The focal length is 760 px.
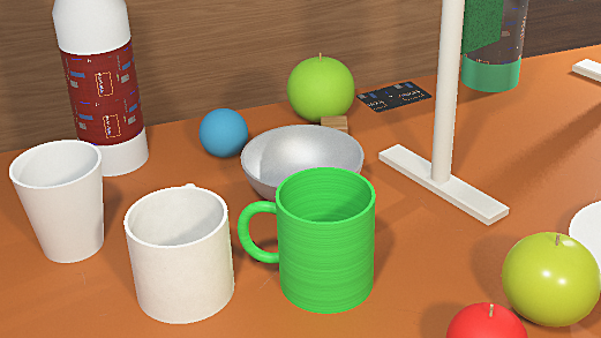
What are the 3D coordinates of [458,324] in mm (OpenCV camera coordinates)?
(119, 117, 585)

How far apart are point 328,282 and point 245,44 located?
74.7cm

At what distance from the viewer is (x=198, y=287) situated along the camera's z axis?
0.646 meters

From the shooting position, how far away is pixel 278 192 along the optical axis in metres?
0.655

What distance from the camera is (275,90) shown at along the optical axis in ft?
4.535

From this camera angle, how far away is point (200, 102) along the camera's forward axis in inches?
52.99

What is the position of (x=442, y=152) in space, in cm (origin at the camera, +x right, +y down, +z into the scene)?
(14.6, -1.7, 78.8)

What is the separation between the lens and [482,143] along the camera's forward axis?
2.936ft

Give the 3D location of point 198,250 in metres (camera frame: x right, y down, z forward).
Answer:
(-0.083, 0.067, 0.626)

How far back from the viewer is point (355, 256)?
64.2cm

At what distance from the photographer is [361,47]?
139.4 cm

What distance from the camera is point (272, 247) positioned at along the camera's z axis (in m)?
0.745

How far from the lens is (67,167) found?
29.55 inches

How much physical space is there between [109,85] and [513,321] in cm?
47.0

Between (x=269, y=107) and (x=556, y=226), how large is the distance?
393 millimetres
